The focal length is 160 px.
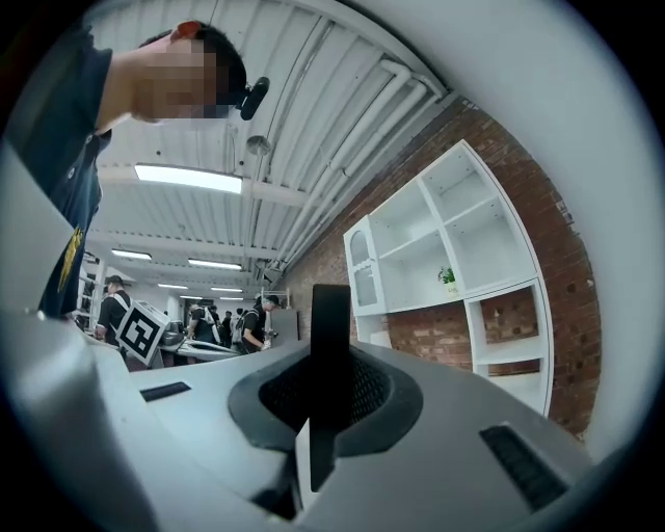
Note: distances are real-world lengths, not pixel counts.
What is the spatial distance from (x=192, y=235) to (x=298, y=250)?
7.302 feet

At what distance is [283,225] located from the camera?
2714 millimetres

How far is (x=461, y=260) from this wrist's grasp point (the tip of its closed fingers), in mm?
773

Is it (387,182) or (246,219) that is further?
(246,219)

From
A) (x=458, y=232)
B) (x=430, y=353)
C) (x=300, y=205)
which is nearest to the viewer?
(x=458, y=232)

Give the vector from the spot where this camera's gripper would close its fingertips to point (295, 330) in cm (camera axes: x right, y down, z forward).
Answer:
(-68.5, 119.1, 263.2)

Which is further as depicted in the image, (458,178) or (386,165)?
(386,165)

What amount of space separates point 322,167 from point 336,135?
1.305 ft

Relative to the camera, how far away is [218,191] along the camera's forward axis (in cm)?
173.6

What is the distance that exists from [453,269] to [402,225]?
1.921 feet

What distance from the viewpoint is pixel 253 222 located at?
98.60 inches

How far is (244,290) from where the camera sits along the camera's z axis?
421.9 centimetres

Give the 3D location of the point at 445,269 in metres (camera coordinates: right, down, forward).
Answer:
(0.560, 0.030, 0.689)

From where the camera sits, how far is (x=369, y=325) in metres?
1.07

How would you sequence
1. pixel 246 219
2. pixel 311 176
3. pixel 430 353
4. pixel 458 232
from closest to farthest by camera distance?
1. pixel 458 232
2. pixel 430 353
3. pixel 311 176
4. pixel 246 219

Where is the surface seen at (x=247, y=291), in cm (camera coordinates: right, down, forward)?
(-250.7, 81.7, 426.7)

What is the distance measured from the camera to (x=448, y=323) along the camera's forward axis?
2.550 ft

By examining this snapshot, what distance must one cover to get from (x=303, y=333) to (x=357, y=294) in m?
1.99

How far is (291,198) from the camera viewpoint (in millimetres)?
1883

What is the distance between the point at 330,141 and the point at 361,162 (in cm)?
47.9

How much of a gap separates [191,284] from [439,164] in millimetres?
5427

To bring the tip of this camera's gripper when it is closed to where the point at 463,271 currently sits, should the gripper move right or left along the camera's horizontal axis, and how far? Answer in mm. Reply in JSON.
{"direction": "right", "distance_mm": 573}

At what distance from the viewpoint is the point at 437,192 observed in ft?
2.63

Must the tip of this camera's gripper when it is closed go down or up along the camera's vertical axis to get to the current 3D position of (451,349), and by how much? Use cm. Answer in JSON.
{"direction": "down", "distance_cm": 45.3}

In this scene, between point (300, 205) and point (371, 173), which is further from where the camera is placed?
point (300, 205)

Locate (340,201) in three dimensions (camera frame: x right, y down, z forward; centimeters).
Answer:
(8.2, -71.4, 171.8)

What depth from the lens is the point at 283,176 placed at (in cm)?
174.7
